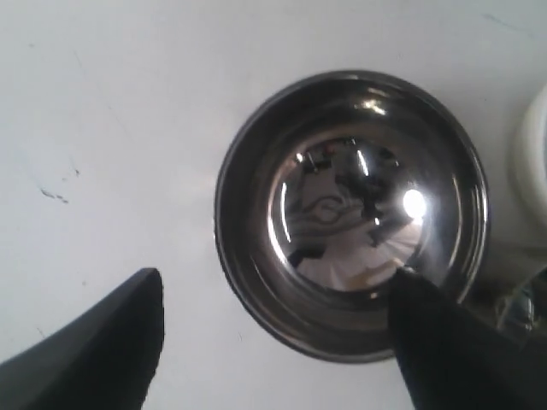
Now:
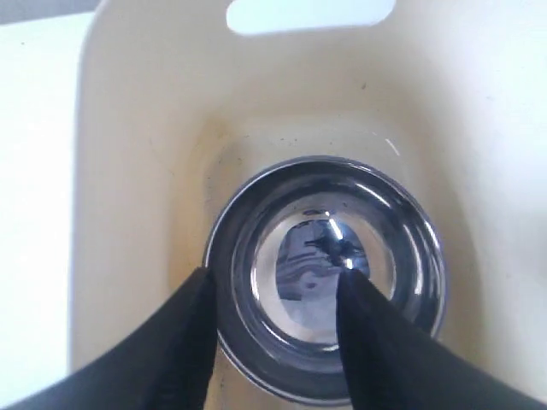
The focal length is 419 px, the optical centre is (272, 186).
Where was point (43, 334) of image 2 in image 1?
out of view
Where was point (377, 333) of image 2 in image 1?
on the gripper
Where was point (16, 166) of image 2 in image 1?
out of view
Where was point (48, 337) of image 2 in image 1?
out of view
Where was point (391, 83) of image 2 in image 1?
out of view
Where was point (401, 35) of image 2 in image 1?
out of view
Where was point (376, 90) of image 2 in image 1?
out of view
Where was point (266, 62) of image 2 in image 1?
out of view
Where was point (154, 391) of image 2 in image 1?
on the gripper
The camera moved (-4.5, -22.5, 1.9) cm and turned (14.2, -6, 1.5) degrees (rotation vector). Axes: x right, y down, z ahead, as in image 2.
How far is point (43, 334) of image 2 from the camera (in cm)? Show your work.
Match in image 1: out of view, so can't triangulate
Depth by eye ≈ 26.6 cm
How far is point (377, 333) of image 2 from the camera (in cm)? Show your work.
Match in image 1: it moves with the camera, so can't triangulate
Depth by eye ≈ 8.4 cm
